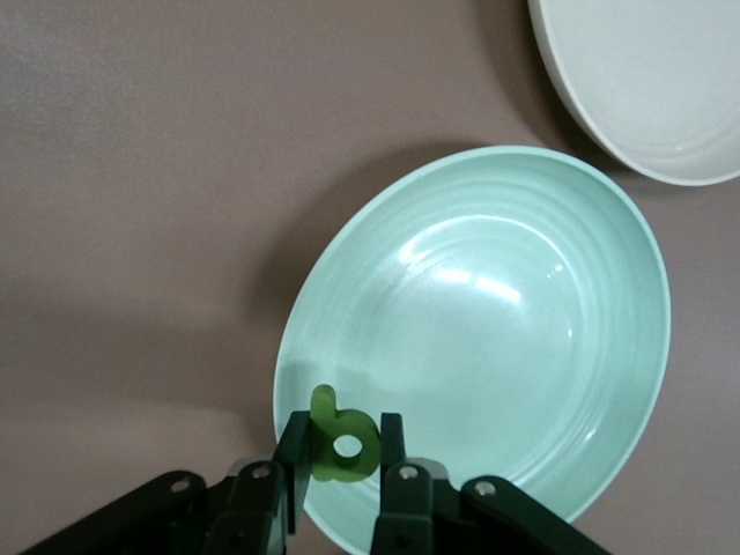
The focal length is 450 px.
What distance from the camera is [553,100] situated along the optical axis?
0.208 metres

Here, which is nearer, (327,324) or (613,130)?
(327,324)

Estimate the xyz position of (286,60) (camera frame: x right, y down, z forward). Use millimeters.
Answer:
(-33, -84, 169)

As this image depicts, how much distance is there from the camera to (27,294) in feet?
0.516

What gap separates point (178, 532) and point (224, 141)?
12.9 cm

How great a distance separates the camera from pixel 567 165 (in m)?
0.186

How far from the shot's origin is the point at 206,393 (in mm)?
185

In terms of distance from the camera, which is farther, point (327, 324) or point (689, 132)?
point (689, 132)

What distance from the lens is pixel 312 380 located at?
0.613 feet

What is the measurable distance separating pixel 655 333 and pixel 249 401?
0.657 feet

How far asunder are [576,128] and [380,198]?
11.8 cm

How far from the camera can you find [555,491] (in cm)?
23.4

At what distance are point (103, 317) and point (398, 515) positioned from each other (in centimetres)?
13.4

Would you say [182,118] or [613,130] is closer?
[182,118]

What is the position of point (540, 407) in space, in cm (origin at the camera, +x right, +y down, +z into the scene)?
(8.9, 6.6, 23.7)

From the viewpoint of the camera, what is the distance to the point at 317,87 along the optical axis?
0.572 ft

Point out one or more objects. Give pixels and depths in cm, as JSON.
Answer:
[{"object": "round pale mint green plate", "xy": [486, 335], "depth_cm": 21.8}, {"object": "small chunky green foam letter", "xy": [342, 439], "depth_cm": 16.5}]

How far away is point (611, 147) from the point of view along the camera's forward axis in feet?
0.624
